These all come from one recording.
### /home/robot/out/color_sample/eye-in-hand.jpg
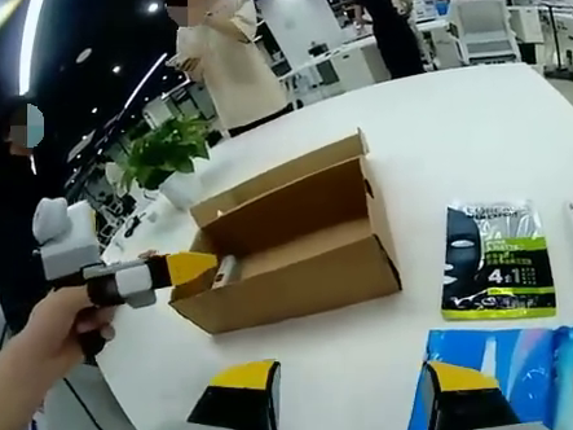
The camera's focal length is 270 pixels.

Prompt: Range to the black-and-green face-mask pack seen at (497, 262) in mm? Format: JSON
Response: {"estimate_mm": 211}

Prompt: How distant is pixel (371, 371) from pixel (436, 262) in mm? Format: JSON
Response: {"estimate_mm": 138}

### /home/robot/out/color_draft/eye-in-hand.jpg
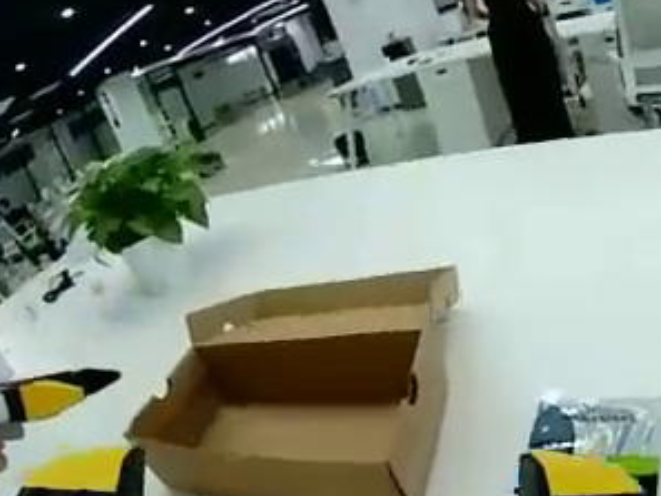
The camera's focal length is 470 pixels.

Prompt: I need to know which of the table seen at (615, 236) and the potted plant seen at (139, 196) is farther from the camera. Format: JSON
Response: {"estimate": "potted plant"}

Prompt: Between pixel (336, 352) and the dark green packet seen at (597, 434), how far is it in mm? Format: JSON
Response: {"estimate_mm": 266}

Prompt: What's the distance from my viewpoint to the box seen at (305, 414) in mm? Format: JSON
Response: {"estimate_mm": 498}

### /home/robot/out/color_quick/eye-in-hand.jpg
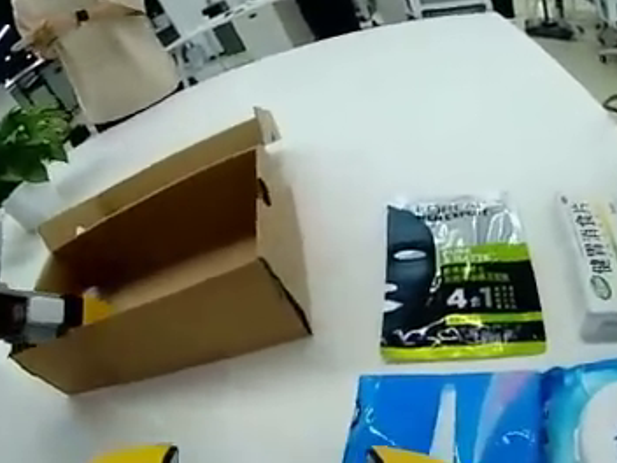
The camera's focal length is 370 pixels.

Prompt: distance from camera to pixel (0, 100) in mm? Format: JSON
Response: {"estimate_mm": 4090}

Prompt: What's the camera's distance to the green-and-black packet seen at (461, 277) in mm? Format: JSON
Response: {"estimate_mm": 260}

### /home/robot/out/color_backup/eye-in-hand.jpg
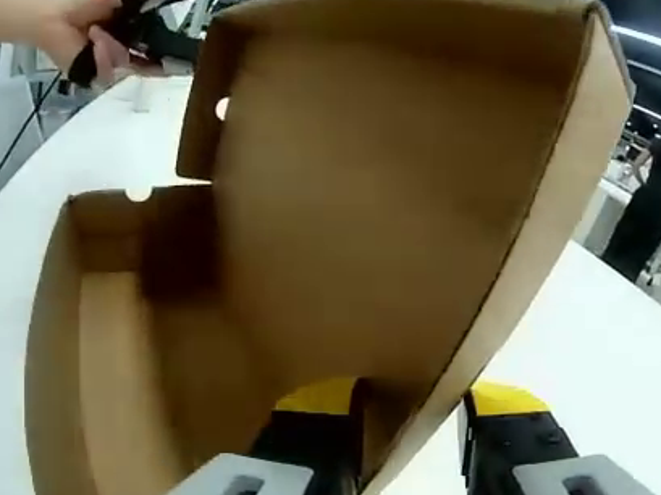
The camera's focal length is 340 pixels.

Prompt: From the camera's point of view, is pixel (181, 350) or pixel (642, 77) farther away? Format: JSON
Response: {"estimate": "pixel (642, 77)"}

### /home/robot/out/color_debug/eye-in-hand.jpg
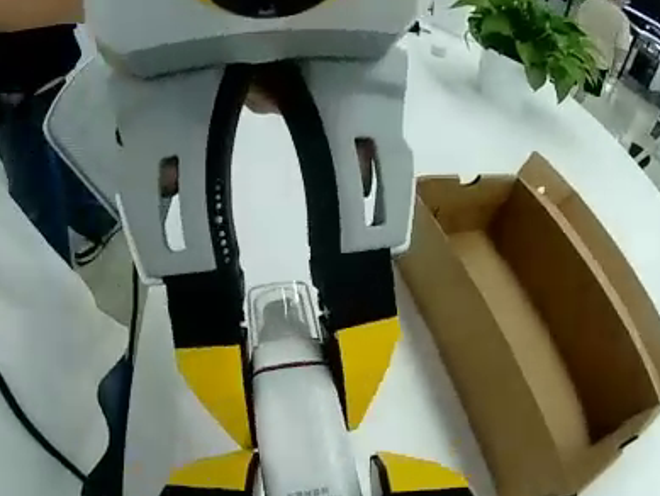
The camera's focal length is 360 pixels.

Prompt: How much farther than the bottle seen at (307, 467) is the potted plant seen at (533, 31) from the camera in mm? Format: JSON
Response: {"estimate_mm": 479}

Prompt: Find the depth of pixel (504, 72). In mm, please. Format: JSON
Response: {"estimate_mm": 676}

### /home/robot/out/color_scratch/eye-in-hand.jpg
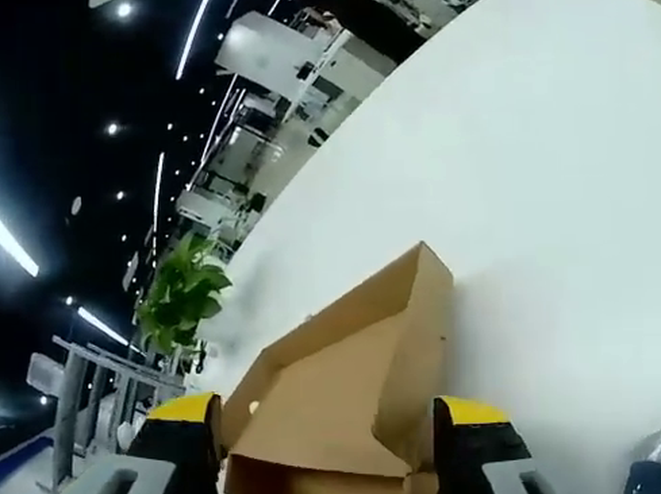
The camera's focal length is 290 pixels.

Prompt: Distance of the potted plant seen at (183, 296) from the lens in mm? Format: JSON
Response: {"estimate_mm": 652}

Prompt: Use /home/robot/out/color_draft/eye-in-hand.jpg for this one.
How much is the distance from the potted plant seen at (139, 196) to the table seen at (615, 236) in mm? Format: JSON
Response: {"estimate_mm": 868}

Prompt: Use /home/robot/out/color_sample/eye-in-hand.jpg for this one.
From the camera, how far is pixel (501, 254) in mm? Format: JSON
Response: {"estimate_mm": 214}

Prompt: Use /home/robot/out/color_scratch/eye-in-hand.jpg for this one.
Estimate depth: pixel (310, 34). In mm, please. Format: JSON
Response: {"estimate_mm": 4359}

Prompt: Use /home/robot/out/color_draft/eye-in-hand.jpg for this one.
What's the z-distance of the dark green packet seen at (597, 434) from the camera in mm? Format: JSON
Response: {"estimate_mm": 328}

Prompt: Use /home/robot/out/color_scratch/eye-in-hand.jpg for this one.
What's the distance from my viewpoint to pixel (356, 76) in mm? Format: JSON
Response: {"estimate_mm": 2481}

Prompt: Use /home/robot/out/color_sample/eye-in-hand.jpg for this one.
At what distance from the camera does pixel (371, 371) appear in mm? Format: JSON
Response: {"estimate_mm": 216}

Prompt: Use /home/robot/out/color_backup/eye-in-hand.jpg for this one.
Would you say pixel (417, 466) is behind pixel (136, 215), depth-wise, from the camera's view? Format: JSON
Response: {"estimate": false}

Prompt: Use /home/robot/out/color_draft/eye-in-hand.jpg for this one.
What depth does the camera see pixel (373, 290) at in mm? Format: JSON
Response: {"estimate_mm": 598}

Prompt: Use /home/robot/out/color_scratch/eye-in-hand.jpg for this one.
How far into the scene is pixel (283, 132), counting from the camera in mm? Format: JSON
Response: {"estimate_mm": 5117}

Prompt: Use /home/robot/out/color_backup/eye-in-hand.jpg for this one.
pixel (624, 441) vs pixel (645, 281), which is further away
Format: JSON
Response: {"estimate": "pixel (645, 281)"}

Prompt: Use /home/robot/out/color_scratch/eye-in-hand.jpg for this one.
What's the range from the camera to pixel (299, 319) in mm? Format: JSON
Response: {"estimate_mm": 474}

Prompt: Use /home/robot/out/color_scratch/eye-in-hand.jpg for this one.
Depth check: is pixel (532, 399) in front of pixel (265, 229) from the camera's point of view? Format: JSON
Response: {"estimate": true}

